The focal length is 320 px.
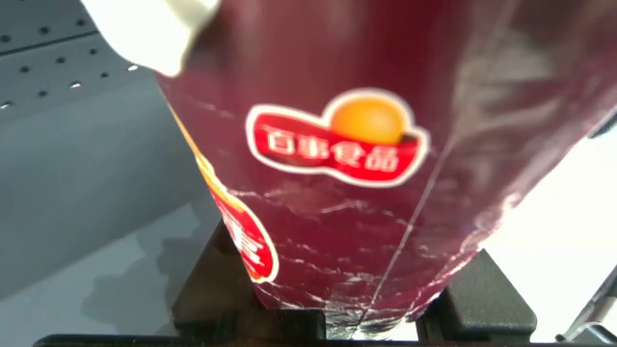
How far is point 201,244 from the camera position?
9.29 inches

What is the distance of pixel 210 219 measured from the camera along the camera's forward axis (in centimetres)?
24.8

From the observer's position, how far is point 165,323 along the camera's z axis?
19.9cm
